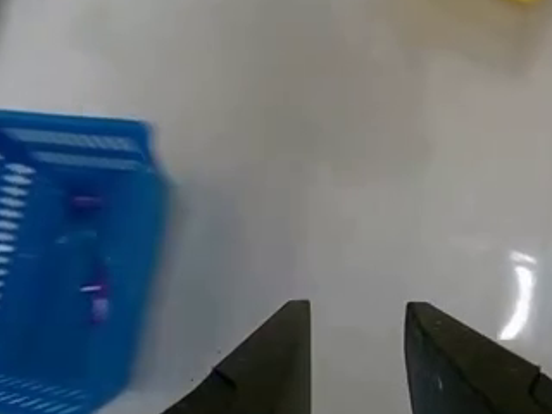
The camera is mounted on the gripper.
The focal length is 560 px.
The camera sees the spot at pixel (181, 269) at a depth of 32.3 cm.
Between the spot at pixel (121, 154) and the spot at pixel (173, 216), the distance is 4.6 cm.
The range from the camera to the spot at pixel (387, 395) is 28.1 cm.
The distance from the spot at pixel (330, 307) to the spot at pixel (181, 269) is 8.8 cm.
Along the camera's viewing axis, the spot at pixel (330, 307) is 29.9 cm out.
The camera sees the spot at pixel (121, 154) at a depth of 31.7 cm.
